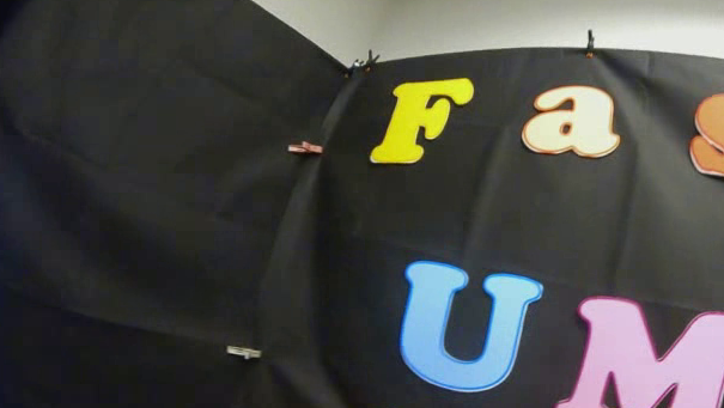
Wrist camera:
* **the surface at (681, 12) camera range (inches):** 34
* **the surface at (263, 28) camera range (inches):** 46
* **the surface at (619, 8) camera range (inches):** 41
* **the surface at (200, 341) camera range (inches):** 39
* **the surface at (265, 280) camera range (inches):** 46
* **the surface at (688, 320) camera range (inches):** 20
